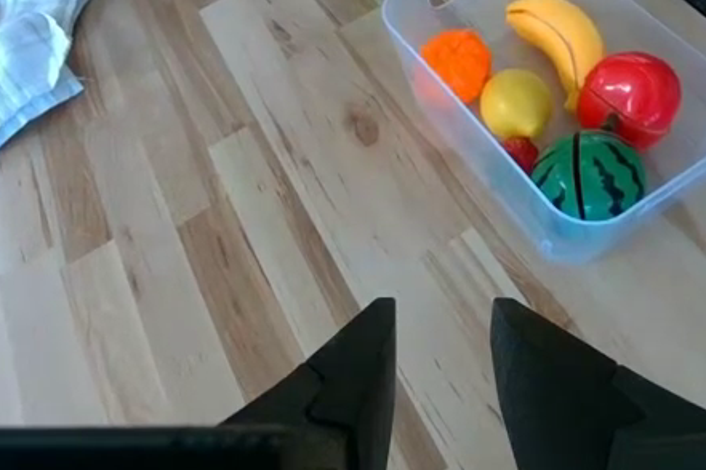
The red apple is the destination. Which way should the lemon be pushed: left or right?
right
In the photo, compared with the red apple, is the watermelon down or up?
down
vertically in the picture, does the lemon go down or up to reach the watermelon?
down
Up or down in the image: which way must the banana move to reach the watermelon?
down
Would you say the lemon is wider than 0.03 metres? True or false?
true
